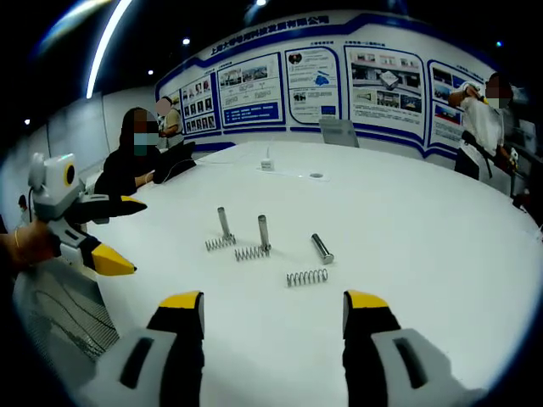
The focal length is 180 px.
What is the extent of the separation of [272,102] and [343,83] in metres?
0.991

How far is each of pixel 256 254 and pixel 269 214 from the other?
0.113m

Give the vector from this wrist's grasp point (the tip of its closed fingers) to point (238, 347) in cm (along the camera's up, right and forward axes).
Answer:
(-8.0, -4.1, 1.5)

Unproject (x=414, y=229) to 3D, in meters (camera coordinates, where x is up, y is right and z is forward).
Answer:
(-0.040, 0.279, 0.275)

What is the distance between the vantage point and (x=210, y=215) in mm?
373

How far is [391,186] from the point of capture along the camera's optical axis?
0.452m

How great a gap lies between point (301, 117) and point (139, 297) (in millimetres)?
2376

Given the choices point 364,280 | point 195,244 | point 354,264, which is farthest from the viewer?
point 195,244

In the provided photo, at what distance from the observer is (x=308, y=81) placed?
1.759 metres

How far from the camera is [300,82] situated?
1.809 metres

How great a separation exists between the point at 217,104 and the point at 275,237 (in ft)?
10.022

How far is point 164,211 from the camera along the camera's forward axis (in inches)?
15.97

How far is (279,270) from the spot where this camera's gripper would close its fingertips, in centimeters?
11.3

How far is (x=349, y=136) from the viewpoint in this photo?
1.403m

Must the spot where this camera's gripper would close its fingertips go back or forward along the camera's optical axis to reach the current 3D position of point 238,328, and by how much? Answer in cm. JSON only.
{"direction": "forward", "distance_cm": 3.5}

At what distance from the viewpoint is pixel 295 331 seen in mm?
156

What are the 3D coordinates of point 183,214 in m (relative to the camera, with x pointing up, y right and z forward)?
(-0.013, -0.216, 0.385)

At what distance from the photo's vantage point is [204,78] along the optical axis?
92.51 inches

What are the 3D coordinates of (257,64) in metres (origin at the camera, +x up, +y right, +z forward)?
(2.033, -0.243, 1.887)

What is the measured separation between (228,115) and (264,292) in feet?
9.784

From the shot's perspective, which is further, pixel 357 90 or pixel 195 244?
pixel 357 90

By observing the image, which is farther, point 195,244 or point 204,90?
point 204,90

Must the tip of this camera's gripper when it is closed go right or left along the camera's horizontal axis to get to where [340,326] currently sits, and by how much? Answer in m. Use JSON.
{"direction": "right", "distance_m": 0.067}

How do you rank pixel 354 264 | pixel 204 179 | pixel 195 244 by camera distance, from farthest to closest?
1. pixel 204 179
2. pixel 195 244
3. pixel 354 264

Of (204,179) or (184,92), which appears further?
(184,92)

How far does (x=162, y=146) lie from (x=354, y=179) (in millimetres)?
2374

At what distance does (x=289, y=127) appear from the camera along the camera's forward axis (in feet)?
7.352
